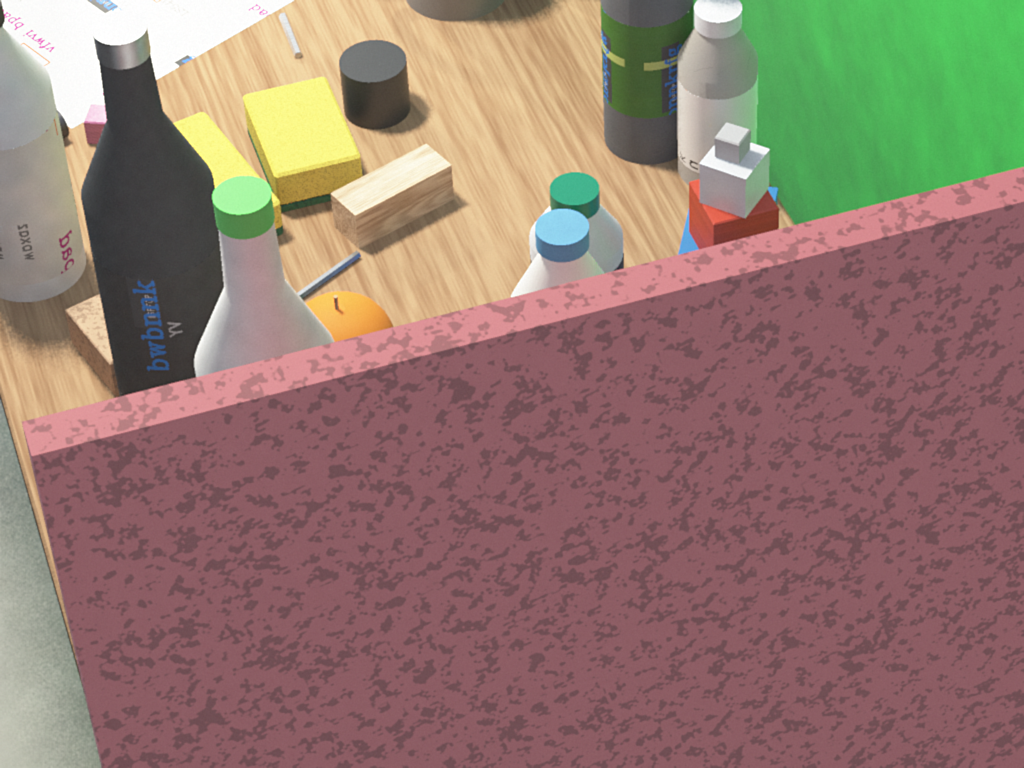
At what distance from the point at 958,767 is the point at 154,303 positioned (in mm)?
530

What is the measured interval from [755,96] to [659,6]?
0.292ft

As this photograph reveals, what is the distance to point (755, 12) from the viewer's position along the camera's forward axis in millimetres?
2561

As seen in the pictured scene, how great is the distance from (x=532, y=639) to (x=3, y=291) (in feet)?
2.22

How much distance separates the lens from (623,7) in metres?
1.86

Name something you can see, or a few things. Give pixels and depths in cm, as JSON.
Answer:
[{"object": "cylinder", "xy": [374, 84], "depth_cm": 195.3}]

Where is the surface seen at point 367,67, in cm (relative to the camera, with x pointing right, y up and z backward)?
(-9.7, 21.3, -196.3)

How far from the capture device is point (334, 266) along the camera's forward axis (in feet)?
6.16

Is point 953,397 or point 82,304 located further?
point 82,304

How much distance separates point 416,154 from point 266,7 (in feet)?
0.76

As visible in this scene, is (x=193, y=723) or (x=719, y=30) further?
(x=719, y=30)

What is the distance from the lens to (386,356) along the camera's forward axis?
1.17 m

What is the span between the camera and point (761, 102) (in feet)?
8.56

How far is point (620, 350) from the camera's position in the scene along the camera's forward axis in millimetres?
1200

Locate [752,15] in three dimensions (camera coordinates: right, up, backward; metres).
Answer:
(0.212, 0.324, -2.572)

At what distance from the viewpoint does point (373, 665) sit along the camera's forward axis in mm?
1286

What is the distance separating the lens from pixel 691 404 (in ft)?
4.05
